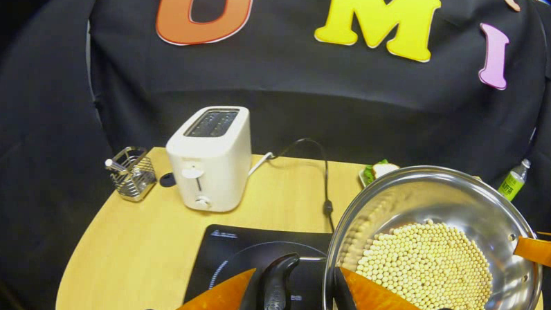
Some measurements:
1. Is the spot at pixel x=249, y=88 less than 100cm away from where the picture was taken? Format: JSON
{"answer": true}
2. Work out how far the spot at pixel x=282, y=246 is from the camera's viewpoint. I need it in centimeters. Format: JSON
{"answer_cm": 29.9}
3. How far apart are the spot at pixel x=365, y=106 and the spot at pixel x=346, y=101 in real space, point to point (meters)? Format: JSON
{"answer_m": 0.059}
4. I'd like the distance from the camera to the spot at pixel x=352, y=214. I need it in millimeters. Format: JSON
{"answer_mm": 161}
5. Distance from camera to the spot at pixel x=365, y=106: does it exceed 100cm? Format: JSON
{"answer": false}
